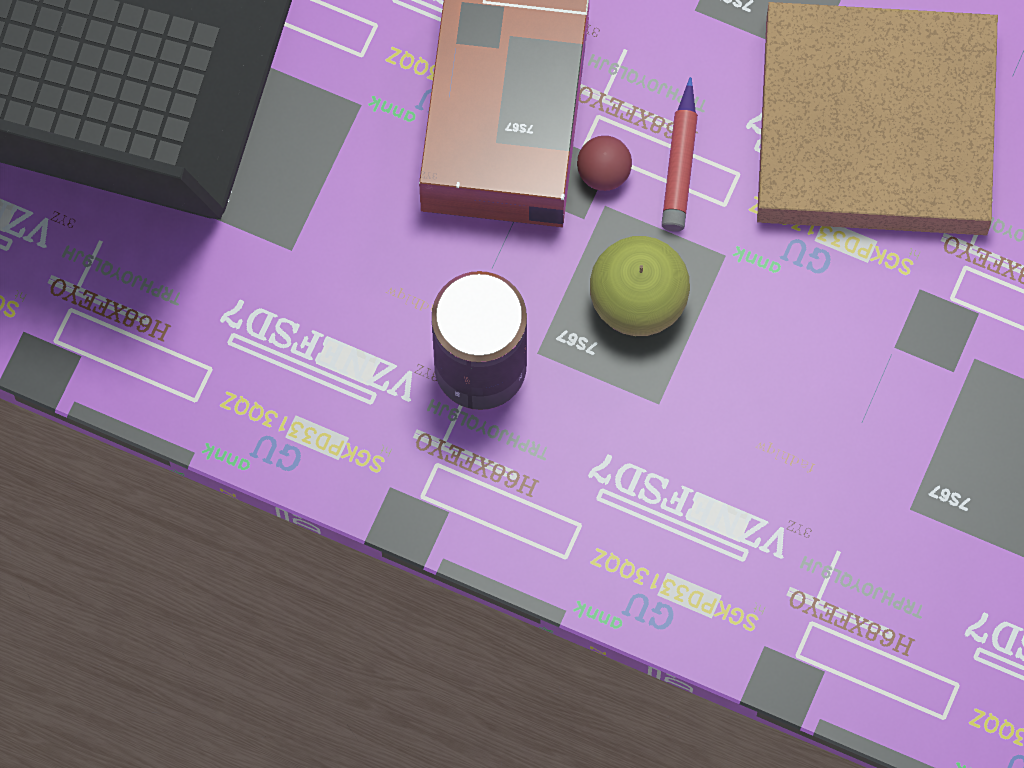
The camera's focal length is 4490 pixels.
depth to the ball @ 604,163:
3.22 m
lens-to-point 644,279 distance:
3.16 m
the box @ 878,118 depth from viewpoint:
3.23 m
